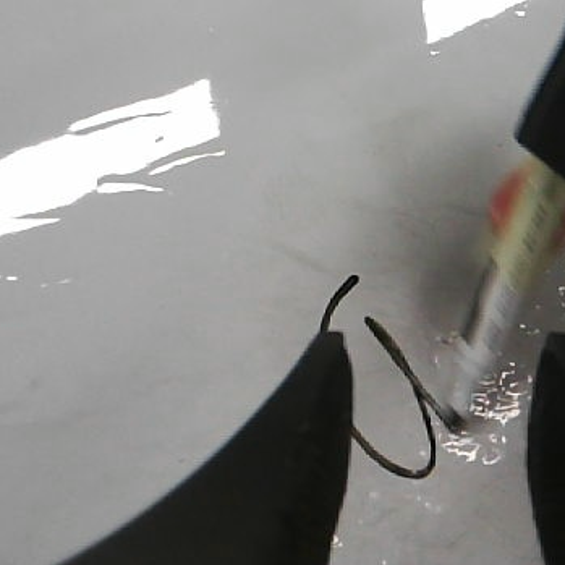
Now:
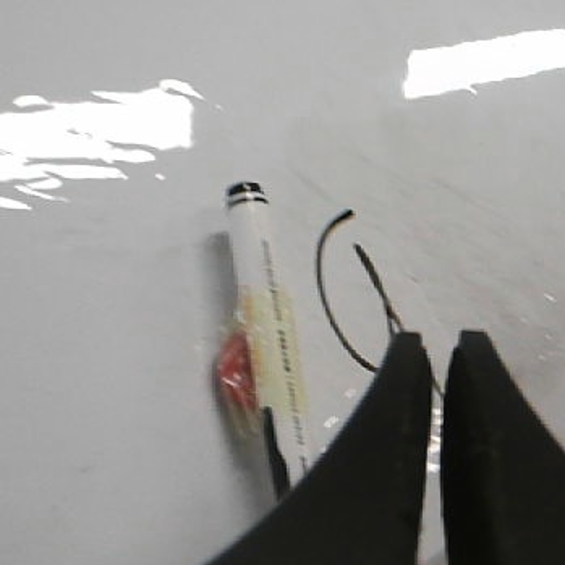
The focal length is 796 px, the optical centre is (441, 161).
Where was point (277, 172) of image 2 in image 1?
[258, 255]
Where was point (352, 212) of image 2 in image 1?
[356, 278]
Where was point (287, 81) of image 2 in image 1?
[250, 130]
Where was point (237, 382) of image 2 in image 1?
hidden
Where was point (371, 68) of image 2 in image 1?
[351, 84]
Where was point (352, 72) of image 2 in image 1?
[328, 95]
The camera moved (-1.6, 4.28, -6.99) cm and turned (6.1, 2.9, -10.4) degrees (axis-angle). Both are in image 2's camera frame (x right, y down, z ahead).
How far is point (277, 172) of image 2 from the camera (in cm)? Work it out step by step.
In image 1: (258, 255)
Lens distortion: small
Corrected for the turn = (258, 255) rotated by (-6.1, -2.9, 10.4) degrees = (190, 304)
Shift in y = 304 − 172 = 132 px
Pixels from centre = 304 − 161 = 143 px
Depth = (focal length × move down − pixels from centre × move ahead) / shift = (796 × 4.28 − 143 × (-6.99)) / 132 = (3406.88 − (-999.57)) / 132 = 4406.45 / 132 = 33.4 cm
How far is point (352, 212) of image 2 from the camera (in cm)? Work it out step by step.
In image 1: (356, 278)
Lens distortion: small
Corrected for the turn = (356, 278) rotated by (-6.1, -2.9, 10.4) degrees = (285, 345)
Shift in y = 345 − 212 = 133 px
Pixels from centre = 345 − 161 = 184 px
Depth = (focal length × move down − pixels from centre × move ahead) / shift = (796 × 4.28 − 184 × (-6.99)) / 133 = (3406.88 − (-1286.16)) / 133 = 4693.04 / 133 = 35.3 cm
